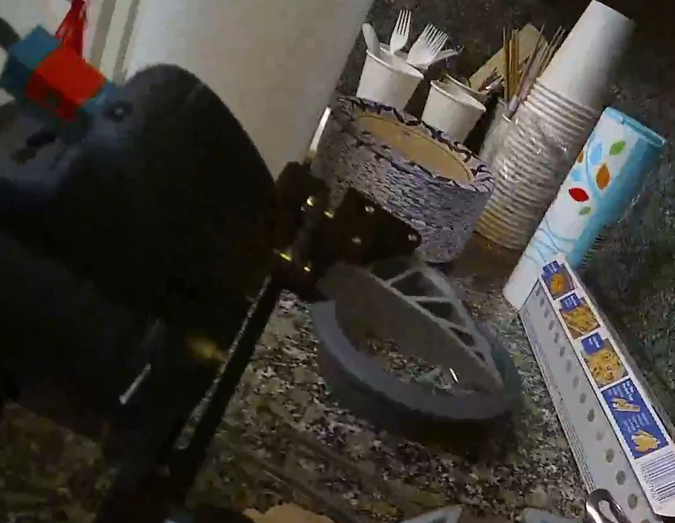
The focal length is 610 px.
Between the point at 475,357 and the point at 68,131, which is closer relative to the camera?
the point at 68,131

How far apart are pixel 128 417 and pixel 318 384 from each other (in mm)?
244

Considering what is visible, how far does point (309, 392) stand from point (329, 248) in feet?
0.627

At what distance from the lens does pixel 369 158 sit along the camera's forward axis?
557mm

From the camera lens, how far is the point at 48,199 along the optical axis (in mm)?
128

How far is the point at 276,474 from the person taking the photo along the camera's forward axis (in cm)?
31.6

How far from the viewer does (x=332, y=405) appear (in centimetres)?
37.6

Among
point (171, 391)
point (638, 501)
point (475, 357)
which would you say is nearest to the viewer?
point (171, 391)

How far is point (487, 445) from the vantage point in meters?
0.391

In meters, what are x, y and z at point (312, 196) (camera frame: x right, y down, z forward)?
(-0.009, -0.022, 0.216)

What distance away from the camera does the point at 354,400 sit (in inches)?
14.65

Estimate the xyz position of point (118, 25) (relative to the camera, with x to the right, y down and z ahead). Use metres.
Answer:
(-0.405, -0.432, 1.199)

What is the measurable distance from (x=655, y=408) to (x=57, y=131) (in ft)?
1.187

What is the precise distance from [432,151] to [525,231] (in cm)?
16.7

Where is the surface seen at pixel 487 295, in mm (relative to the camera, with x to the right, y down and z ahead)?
(147, 30, 606)

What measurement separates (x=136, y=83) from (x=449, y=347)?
13.8cm

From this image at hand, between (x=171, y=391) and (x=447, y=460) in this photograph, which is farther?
(x=447, y=460)

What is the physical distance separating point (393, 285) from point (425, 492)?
0.173 metres

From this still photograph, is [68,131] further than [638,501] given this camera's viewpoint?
No

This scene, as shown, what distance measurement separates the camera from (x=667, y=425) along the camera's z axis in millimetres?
341

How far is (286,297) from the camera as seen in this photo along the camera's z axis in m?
0.467

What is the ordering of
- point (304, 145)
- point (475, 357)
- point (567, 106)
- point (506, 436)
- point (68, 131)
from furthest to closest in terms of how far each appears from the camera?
point (567, 106)
point (304, 145)
point (506, 436)
point (475, 357)
point (68, 131)

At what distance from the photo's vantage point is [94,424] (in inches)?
6.35
